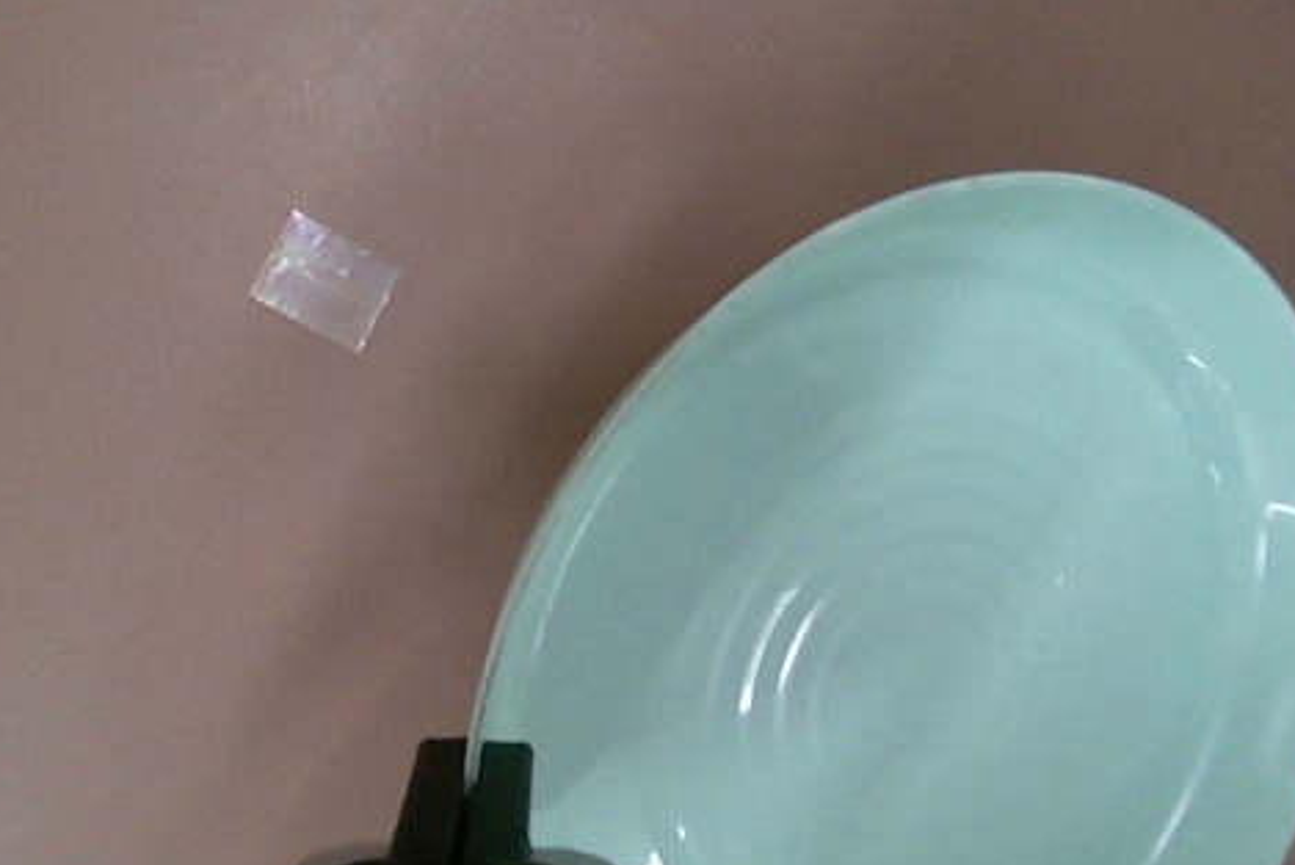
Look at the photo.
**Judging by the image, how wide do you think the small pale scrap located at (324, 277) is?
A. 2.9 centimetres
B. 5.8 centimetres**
A.

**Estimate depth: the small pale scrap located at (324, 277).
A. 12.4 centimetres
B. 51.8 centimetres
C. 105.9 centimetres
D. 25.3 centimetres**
D.

